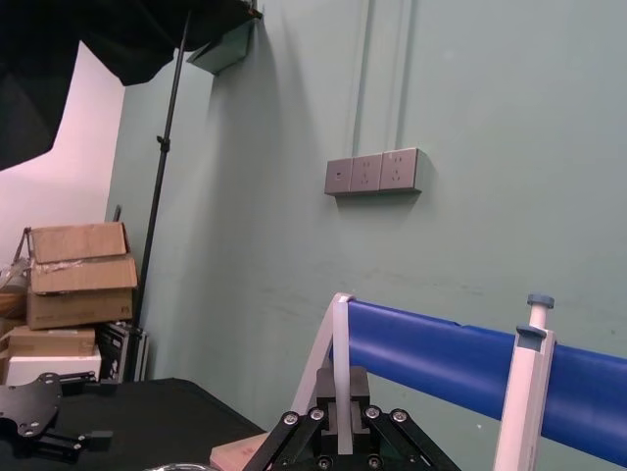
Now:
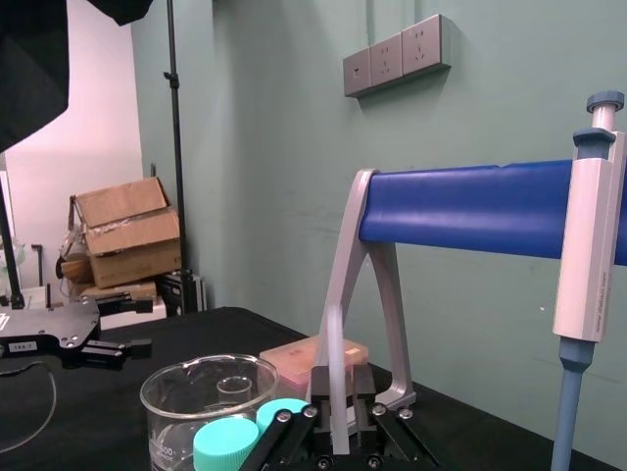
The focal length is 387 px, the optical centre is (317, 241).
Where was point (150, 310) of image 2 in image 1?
[114, 395]
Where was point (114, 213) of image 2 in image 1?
[68, 252]
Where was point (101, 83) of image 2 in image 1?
[84, 120]
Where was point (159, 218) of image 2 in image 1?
[115, 264]
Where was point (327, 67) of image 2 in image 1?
[312, 163]
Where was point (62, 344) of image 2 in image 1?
[20, 431]
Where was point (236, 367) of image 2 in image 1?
out of view
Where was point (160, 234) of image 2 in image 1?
[113, 280]
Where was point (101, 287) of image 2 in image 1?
[33, 327]
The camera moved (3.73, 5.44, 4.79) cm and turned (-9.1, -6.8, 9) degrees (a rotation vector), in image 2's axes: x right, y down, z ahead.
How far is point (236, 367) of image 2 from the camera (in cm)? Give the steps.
Same point in image 1: out of view, so can't triangulate
Depth by eye ≈ 30.9 cm
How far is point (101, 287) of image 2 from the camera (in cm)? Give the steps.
Same point in image 1: (33, 327)
Lens distortion: small
Corrected for the turn = (33, 327) rotated by (9.1, 6.8, -9) degrees = (115, 296)
Shift in x = 115 − 101 = 14 px
Pixels from centre = 115 − 317 = -202 px
Depth = (focal length × move right − pixels from centre × move ahead) / shift = (387 × 3.73 − (-202) × 4.79) / 14 = (1443.51 − (-967.58)) / 14 = 2411.09 / 14 = 172.2 cm
